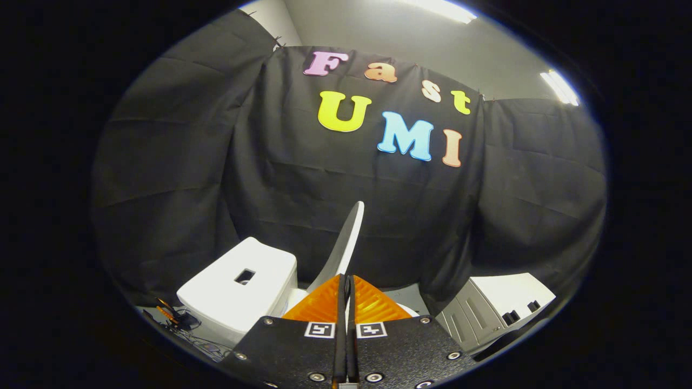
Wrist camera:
Q1. Quick check: how far is point 290,163 from point 267,302? I need it in centimeters.
A1. That's roughly 87.2 centimeters.

Q2. Checking: how far is point 469,236 from my camera right now? I need it in centimeters.
A2. Depth: 107.0 centimeters.

Q3. Estimate the distance that separates point 469,236 and point 266,281. I need it in centimeters.
A3. Approximately 129.9 centimeters.

Q4. point 266,281 vs point 476,203, which is further away
A4. The more distant is point 476,203.

Q5. Give me the depth of point 290,163. I need it in centimeters.
A5. Estimated at 97.3 centimeters.

